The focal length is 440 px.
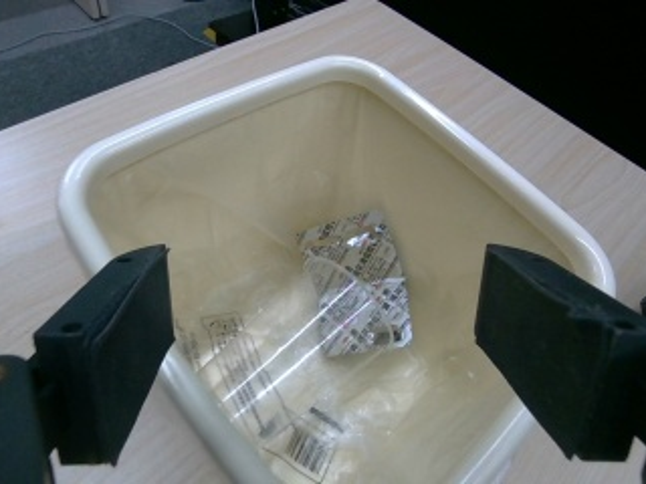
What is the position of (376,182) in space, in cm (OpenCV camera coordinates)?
(2.9, -3.3, 24.3)

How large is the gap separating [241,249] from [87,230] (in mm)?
132

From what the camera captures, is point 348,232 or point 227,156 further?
point 348,232

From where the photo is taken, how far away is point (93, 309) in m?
0.069

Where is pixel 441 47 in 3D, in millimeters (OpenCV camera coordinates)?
(136, -225, 515)

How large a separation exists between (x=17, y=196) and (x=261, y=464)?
29.4cm

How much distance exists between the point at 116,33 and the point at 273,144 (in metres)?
1.584

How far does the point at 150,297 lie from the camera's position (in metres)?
0.084

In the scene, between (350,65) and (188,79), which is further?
(188,79)

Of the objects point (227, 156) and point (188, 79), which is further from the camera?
point (188, 79)

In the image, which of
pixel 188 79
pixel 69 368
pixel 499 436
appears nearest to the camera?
pixel 69 368

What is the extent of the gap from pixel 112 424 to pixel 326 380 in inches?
7.99

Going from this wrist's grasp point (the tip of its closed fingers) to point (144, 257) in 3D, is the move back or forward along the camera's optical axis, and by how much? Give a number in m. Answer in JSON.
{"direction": "back", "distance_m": 0.026}

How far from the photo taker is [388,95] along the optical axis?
20.4 cm

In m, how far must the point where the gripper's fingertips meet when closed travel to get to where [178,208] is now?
0.105

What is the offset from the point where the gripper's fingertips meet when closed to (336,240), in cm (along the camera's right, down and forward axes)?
(0.6, -0.8, 14.7)

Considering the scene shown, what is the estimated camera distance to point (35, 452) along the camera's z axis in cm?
4.6

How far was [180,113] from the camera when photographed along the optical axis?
16.0 cm

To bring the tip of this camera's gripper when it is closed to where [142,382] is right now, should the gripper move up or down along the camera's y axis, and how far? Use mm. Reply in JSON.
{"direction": "down", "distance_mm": 19}

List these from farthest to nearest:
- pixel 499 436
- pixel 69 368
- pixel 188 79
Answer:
pixel 188 79 > pixel 499 436 > pixel 69 368

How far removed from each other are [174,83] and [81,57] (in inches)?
49.09

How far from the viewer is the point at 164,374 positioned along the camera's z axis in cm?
11.2

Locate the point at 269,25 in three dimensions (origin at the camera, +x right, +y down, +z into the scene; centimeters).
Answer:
(-19.2, -77.2, 154.4)

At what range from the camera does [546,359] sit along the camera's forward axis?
0.265 ft

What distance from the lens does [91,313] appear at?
6.7 centimetres

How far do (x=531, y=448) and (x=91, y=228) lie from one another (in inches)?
11.12

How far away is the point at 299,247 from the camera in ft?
0.888
